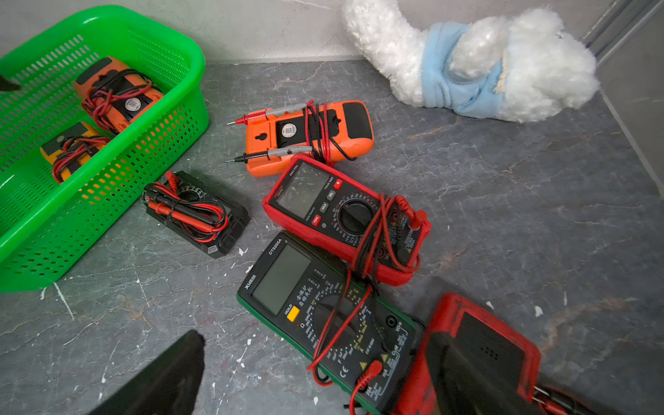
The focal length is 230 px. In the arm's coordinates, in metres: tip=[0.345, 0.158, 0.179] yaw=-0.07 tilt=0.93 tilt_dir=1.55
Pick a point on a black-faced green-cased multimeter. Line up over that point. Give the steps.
Black-faced green-cased multimeter: at (323, 312)
Going straight down, the gripper lands at: (329, 336)
Offset right in the image ≈ -0.005 m
Offset up in the image ≈ 0.019 m
Image right, in the arm's axes = (cos(yaw), sin(yaw)) = (cos(-0.07), sin(-0.07)) = (0.998, -0.070)
Image up, in the arm's axes = (-sin(yaw), cos(yaw)) = (0.070, 0.998)
Move = offset right · image right + offset up · image up = -0.005 · (0.998, -0.070) + 0.019 · (0.070, 0.998) = (-0.004, 0.019) m
Goal = tip + move = (0.345, 0.158) + (-0.004, 0.019) = (0.341, 0.177) m
Distance to move = √((-0.004)² + 0.019²) = 0.019 m
Already lined up (within 0.02 m)? 0.019 < 0.02, so yes
